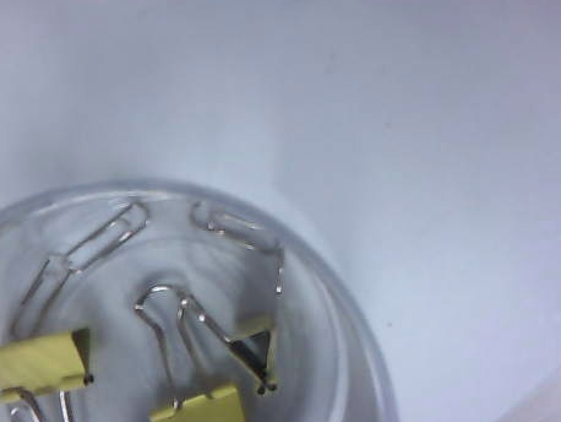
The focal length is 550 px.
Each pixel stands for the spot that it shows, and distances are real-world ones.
Operator: Distance, the spot at (x=488, y=52) to the spot at (x=190, y=253)? Round it.
Robot: 10 cm
Operator: Not the pixel distance, the real one: how far is the spot at (x=504, y=87) from the spot at (x=363, y=418)? Round it.
Robot: 11 cm
Operator: Report the depth value at the spot at (x=504, y=87). Round it.
Robot: 17 cm
